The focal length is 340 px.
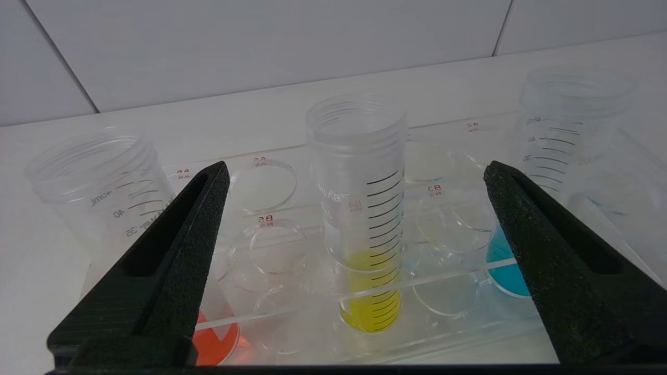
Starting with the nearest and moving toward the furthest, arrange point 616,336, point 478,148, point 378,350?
point 616,336, point 378,350, point 478,148

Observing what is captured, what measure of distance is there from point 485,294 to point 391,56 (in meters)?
0.23

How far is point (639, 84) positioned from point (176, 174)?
16.30 inches

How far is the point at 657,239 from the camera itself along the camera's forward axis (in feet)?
0.67

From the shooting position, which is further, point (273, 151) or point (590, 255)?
point (273, 151)

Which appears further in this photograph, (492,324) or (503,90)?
(503,90)

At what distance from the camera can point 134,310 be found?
0.07 m

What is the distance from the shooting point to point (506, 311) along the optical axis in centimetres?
17.9

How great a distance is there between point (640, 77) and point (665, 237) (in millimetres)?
191

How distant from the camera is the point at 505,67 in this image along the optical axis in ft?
1.09

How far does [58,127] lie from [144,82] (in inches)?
3.30

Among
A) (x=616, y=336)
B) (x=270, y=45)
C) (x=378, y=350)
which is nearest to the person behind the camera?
(x=616, y=336)

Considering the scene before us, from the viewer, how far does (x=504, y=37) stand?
0.33 m

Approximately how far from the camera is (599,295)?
0.07 meters

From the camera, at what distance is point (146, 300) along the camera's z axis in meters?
0.07

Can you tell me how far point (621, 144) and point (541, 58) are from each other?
0.437 feet

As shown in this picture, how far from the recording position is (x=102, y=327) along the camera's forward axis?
0.06 m

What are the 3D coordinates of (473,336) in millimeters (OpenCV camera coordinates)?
(74, 78, 173)

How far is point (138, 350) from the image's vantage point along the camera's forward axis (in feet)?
0.19

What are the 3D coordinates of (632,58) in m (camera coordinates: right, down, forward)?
(0.303, -0.127, 0.334)

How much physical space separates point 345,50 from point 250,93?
97 mm

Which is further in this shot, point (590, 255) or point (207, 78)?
point (207, 78)

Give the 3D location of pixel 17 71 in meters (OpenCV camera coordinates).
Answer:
(-0.259, -0.094, 0.276)
